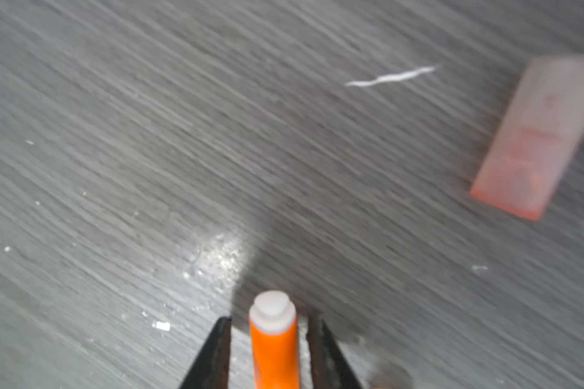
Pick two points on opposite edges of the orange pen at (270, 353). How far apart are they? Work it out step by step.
Actual span ≈ 1.5 cm
Edge pixels: (252, 354), (298, 352)
Span in the image = √((298 - 252)² + (354 - 352)²) = 46 px
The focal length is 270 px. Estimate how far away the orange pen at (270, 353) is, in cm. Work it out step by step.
Depth = focal length × actual span / span in the image = 270 × 1.5 / 46 = 8.8 cm
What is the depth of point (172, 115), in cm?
9.1
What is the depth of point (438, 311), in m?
0.089
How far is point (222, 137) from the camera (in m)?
0.089
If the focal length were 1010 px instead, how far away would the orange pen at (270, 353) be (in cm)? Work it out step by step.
Depth = focal length × actual span / span in the image = 1010 × 1.5 / 46 = 32.9 cm
